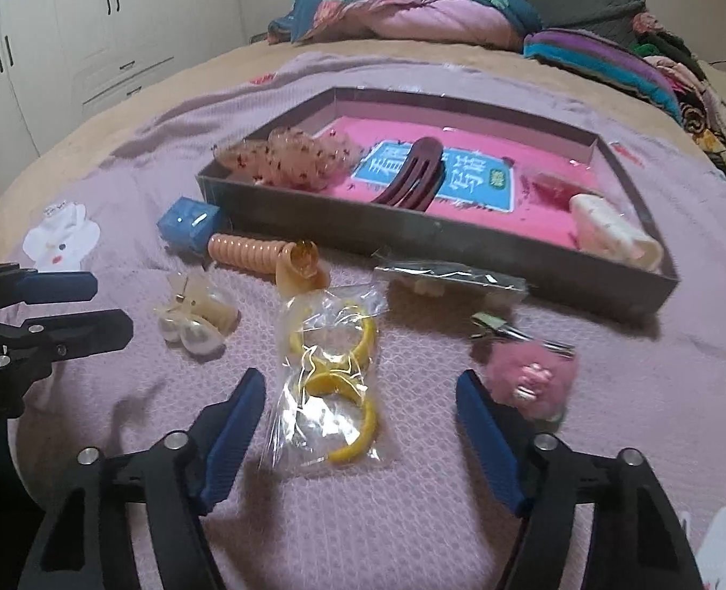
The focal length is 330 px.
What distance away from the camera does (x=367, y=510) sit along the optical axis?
4.09 inches

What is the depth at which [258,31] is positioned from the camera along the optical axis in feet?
6.55

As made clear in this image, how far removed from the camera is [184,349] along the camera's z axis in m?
0.15

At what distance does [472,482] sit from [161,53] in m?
2.68

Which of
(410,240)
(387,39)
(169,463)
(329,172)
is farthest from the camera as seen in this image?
(387,39)

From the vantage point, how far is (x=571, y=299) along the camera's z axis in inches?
5.95

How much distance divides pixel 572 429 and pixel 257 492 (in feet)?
0.44

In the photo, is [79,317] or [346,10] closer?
[79,317]

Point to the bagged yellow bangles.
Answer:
(334, 368)

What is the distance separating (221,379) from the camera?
0.14m

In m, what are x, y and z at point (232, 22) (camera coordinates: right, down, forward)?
(-1.078, -2.257, 1.865)

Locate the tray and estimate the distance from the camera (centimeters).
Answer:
(342, 218), 17.0 centimeters

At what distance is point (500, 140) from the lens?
0.30 meters

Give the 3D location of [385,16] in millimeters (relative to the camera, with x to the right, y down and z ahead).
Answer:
(84, -1029, 893)

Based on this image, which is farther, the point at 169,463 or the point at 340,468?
the point at 340,468

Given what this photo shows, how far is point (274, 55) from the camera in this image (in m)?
0.86

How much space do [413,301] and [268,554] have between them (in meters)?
0.13

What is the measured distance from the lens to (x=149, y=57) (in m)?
1.44

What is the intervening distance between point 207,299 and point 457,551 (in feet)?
0.53
